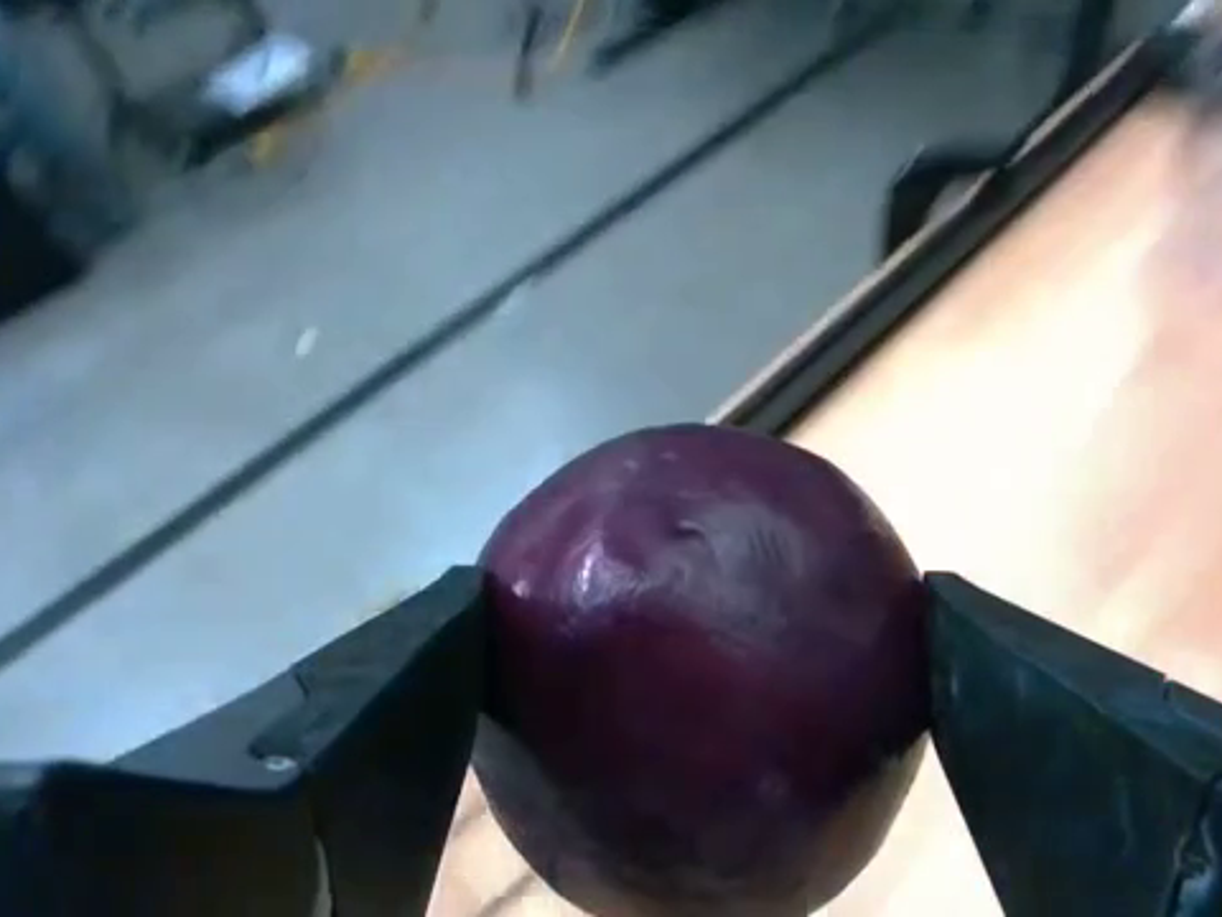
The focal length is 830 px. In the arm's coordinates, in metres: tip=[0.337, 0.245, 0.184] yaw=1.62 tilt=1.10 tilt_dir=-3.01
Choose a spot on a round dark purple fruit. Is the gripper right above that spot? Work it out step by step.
Round dark purple fruit: pixel (701, 648)
Spot straight below the gripper: (707, 612)
Gap right in the image ≈ 0.000 m
Gap up in the image ≈ -0.015 m
Image right, in the arm's axes = (cos(yaw), sin(yaw)) = (cos(1.62), sin(1.62)) = (-0.049, 0.999)
Image up, in the arm's axes = (-sin(yaw), cos(yaw)) = (-0.999, -0.049)
Move = gap right × image right + gap up × image up = 0.000 × (-0.049, 0.999) + (-0.015) × (-0.999, -0.049) = (0.015, 0.001) m
Target = tip + move = (0.337, 0.245) + (0.015, 0.001) = (0.352, 0.246) m
Length of the move = √(0.015² + 0.001²) = 0.015 m
Lined up (within 0.02 m)? 0.015 < 0.02, so yes
